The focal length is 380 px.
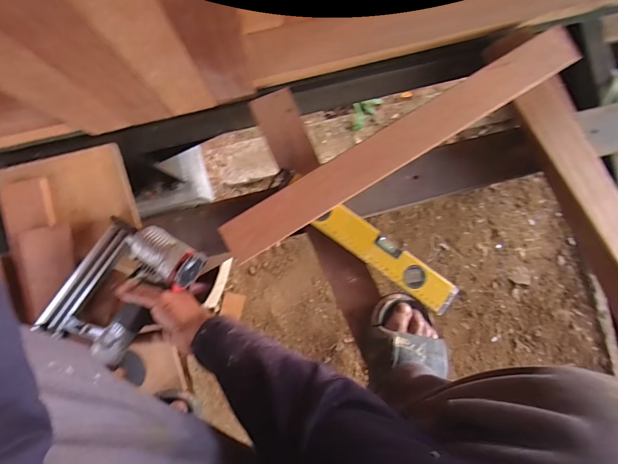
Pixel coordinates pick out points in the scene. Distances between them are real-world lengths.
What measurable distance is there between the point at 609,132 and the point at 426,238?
830 mm

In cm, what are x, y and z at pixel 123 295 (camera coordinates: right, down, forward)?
(-24.9, 8.5, 50.7)

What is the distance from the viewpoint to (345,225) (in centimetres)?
58.4

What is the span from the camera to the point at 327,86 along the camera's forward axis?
0.854m

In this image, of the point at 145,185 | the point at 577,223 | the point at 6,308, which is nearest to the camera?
the point at 6,308

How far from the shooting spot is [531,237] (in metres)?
1.658

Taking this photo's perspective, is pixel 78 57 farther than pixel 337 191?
No

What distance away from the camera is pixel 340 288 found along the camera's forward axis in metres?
0.606

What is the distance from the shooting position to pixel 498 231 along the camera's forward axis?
158.6 cm

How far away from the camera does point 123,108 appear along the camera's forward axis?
0.533m

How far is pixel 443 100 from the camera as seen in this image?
586mm

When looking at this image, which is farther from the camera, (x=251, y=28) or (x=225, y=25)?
(x=251, y=28)

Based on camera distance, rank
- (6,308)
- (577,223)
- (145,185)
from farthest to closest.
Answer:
(145,185) > (577,223) > (6,308)

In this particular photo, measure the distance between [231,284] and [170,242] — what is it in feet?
3.139

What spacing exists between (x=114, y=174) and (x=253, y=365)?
39.8cm

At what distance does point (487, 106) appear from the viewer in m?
0.604

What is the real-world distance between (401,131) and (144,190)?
0.925 metres

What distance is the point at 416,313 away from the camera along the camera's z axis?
587 mm

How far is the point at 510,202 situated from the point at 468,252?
293 millimetres

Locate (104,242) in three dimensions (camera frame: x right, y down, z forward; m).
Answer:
(-0.309, 0.017, 0.568)

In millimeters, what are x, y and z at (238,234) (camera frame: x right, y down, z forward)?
(-103, 3, 552)

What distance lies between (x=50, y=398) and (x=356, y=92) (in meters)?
0.794

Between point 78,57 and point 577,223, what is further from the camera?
point 577,223
